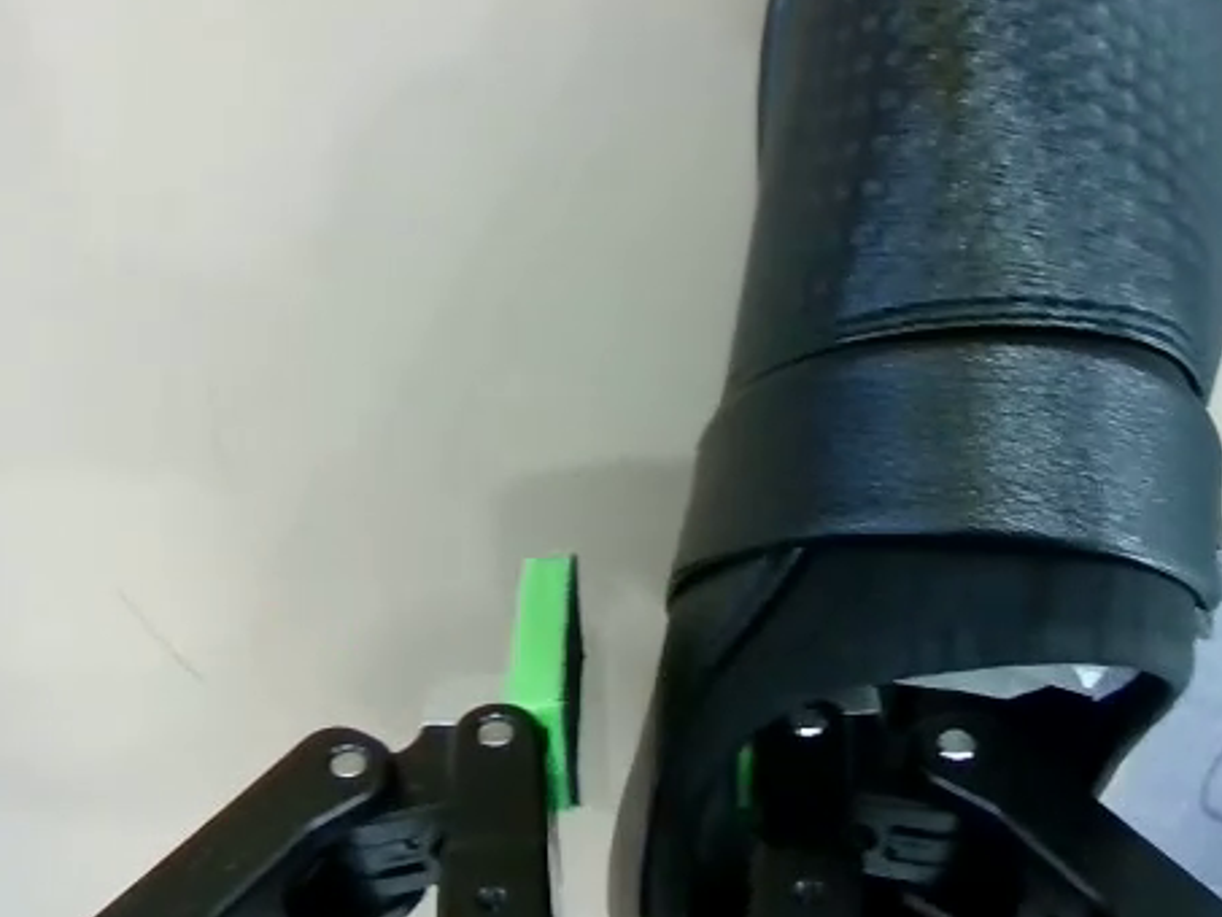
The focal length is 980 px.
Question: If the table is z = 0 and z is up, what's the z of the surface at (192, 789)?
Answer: approximately 0 millimetres

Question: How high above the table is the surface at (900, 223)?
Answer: approximately 64 millimetres

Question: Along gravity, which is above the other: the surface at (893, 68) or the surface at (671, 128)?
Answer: the surface at (893, 68)

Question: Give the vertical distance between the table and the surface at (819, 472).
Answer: approximately 81 millimetres

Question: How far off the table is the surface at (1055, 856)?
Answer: approximately 116 millimetres

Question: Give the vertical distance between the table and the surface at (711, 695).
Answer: approximately 91 millimetres

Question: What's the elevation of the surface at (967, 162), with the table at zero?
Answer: approximately 63 millimetres

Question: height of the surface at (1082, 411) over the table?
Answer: approximately 84 millimetres

